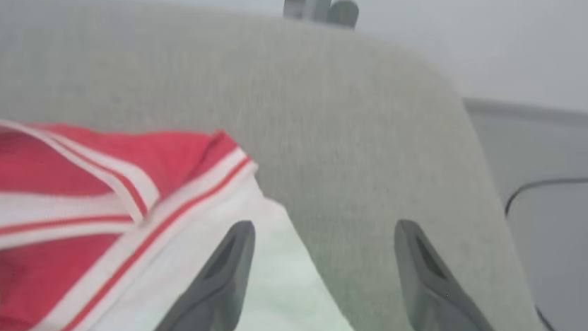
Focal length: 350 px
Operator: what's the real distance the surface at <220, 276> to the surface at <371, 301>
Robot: 5.3 inches.
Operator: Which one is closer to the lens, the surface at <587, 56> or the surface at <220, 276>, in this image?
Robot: The surface at <220, 276>.
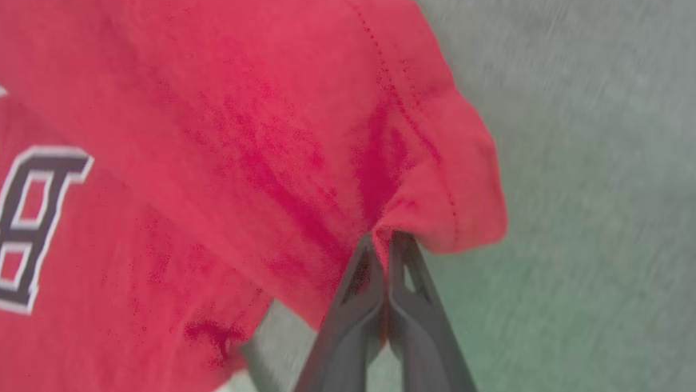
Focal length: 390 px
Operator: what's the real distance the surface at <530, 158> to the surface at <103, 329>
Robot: 6.8 inches.
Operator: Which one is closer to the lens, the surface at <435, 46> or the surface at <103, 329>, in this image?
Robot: The surface at <435, 46>.
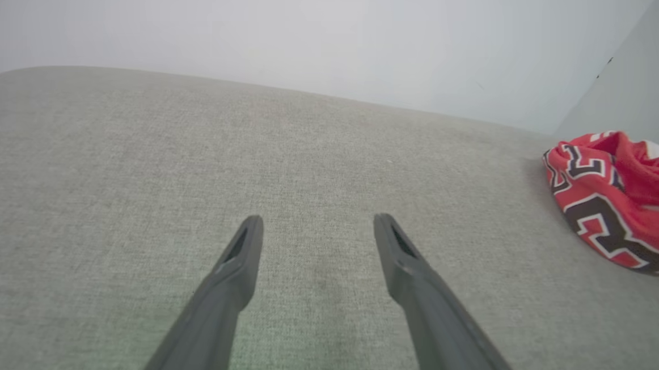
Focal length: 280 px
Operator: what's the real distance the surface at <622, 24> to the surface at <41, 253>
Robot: 35.4 inches.
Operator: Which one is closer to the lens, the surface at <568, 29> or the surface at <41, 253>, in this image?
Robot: The surface at <41, 253>.
